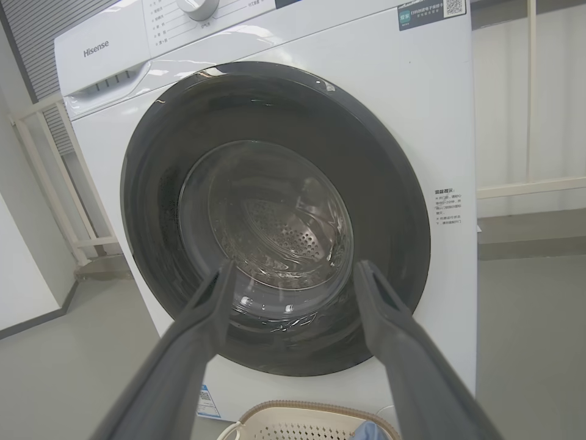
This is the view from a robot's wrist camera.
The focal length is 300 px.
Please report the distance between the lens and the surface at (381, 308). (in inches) 3.2 in
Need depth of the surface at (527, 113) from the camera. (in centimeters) 109.8 cm
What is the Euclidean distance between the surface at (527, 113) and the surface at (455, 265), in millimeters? 1031 mm
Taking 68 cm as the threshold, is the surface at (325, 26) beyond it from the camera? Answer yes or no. no
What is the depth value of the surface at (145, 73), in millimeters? 447 mm
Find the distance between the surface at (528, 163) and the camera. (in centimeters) 114.0 cm
